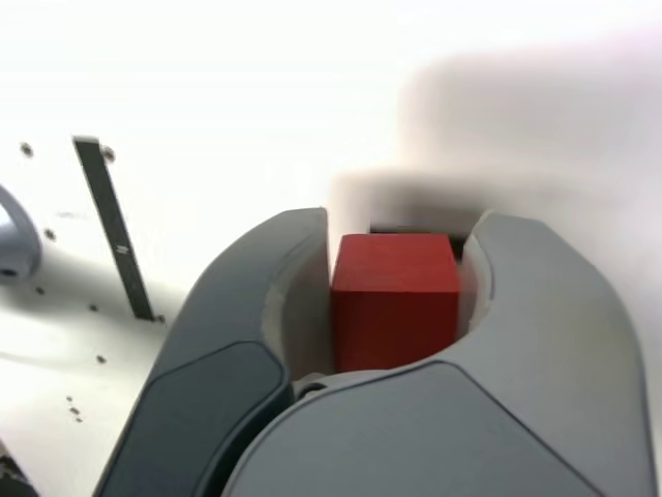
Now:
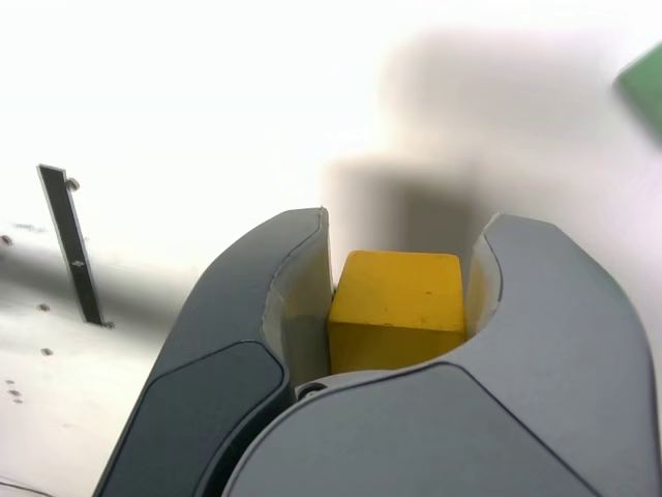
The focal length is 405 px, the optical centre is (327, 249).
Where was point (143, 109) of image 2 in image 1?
[173, 45]
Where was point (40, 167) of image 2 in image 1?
[75, 139]
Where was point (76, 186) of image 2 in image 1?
[112, 157]
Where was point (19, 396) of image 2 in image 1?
[78, 413]
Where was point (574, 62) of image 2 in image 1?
out of view
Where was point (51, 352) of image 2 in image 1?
[105, 359]
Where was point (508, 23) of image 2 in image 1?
out of view
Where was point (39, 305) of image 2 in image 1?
[89, 306]
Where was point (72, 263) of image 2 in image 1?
[117, 250]
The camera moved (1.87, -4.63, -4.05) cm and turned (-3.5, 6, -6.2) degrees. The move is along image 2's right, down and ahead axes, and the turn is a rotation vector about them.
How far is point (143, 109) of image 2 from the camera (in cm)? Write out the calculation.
In image 1: (173, 45)
Lens distortion: small
Corrected for the turn = (173, 45) rotated by (3.5, -6, 6.2) degrees = (142, -17)
Parallax in y = -17 - 109 = -126 px
Pixels from centre = -17 - 249 = -266 px
Depth = (focal length × move down - pixels from centre × move ahead) / parallax = (405 × (-4.63) - (-266) × (-4.05)) / (-126) = (-1875.15 - 1077.3) / (-126) = -2952.45 / (-126) = 23.4 cm
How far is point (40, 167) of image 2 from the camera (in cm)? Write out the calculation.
In image 1: (75, 139)
Lens distortion: small
Corrected for the turn = (75, 139) rotated by (3.5, -6, 6.2) degrees = (22, 71)
Parallax in y = 71 - 167 = -96 px
Pixels from centre = 71 - 249 = -178 px
Depth = (focal length × move down - pixels from centre × move ahead) / parallax = (405 × (-4.63) - (-178) × (-4.05)) / (-96) = (-1875.15 - 720.9) / (-96) = -2596.05 / (-96) = 27.0 cm
